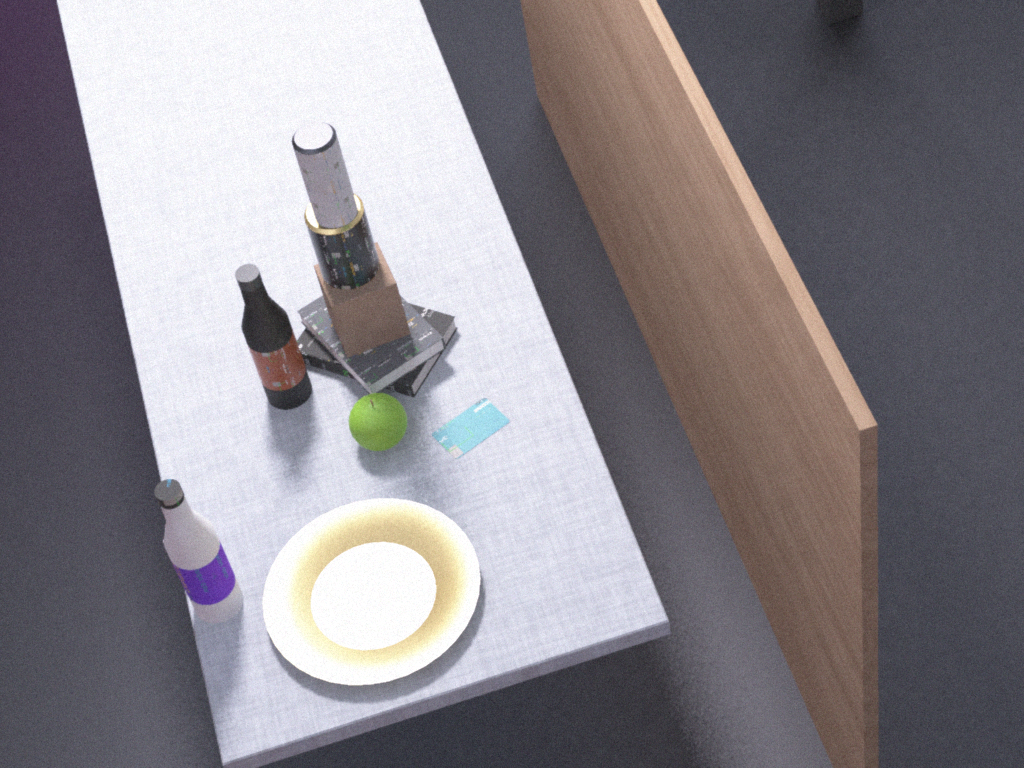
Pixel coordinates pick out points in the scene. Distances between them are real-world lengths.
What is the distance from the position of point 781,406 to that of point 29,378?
1.656m

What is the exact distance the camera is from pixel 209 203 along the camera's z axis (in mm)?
2895

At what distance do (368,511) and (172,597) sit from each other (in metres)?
0.942

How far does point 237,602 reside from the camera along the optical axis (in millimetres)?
2444

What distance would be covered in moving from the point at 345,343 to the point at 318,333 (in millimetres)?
68

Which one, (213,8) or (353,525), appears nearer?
(353,525)

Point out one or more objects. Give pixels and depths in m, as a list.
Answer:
- can (325, 174): 2.395 m
- card (470, 428): 2.577 m

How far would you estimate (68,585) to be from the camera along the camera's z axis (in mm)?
3386

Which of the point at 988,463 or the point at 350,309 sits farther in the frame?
the point at 988,463

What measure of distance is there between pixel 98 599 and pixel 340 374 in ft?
2.981

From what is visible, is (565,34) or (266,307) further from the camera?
(565,34)

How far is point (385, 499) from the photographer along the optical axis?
2.505 m

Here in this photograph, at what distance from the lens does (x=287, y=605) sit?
95.83 inches

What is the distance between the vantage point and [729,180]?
2434 mm

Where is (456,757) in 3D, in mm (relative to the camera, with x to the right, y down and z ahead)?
(-83, 560, 3085)

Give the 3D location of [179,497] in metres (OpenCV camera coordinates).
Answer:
(-0.370, 0.126, 2.286)

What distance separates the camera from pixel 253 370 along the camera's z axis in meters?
2.689

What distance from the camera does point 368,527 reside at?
2491 millimetres
